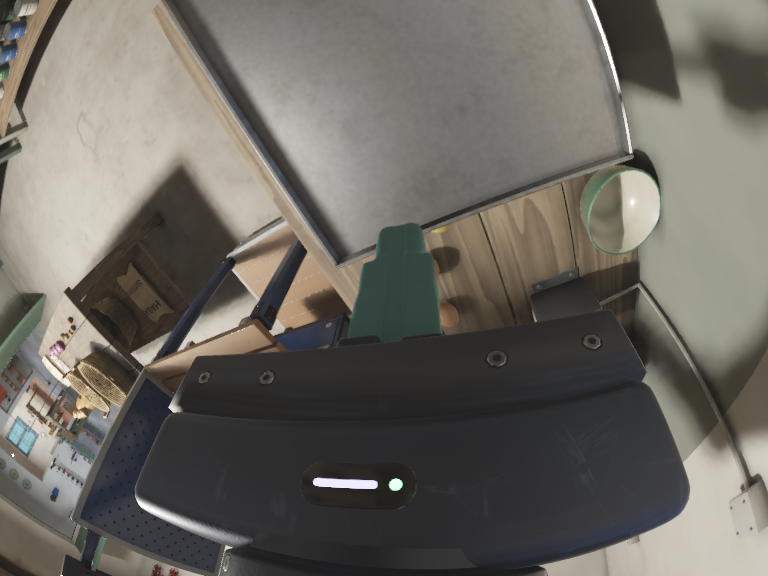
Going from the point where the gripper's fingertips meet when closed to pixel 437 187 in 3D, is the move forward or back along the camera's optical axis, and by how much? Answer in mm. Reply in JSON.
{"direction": "forward", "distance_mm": 84}

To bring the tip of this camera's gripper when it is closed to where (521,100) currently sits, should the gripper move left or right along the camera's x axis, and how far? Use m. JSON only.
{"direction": "right", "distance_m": 0.090}

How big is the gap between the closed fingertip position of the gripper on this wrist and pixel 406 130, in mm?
110

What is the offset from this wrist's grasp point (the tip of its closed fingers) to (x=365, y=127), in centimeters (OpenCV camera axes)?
(-2.3, -9.5, 5.9)

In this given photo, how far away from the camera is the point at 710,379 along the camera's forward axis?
0.29m

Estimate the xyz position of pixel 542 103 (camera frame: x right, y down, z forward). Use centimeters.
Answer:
(11.6, -13.5, 18.4)

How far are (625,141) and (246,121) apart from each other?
304 millimetres

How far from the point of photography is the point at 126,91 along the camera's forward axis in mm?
967

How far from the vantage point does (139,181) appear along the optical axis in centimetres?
127.9

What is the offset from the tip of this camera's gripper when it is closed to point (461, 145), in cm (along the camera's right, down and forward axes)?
(4.8, -8.4, 6.2)

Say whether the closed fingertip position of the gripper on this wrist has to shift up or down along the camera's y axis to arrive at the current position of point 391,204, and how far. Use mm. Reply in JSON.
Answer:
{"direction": "up", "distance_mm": 45}

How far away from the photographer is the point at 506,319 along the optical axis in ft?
2.02

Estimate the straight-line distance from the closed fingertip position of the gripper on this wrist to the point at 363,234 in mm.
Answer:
121

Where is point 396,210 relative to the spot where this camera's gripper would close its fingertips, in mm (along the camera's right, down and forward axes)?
(1, -41, 99)

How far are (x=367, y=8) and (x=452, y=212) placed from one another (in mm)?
171

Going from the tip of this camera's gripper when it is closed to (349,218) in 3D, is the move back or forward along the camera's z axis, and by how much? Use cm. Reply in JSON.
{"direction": "forward", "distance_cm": 10.7}

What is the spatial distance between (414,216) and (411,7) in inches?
6.46

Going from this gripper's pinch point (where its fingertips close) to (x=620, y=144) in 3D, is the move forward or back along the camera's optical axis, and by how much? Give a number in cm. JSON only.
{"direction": "forward", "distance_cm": 3.9}

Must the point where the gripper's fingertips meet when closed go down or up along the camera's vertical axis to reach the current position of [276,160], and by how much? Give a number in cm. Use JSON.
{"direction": "up", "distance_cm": 8.0}

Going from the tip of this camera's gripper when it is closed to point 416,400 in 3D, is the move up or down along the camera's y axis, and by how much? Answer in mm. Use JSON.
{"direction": "down", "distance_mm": 42}
